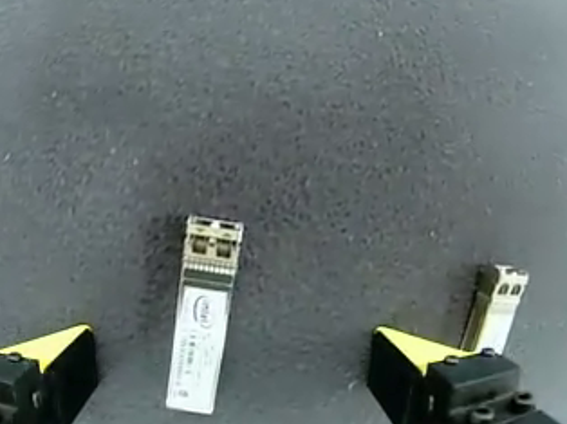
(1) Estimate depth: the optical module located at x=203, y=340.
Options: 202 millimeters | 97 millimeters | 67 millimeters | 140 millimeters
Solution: 97 millimeters
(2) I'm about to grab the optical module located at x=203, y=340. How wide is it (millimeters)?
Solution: 14 millimeters
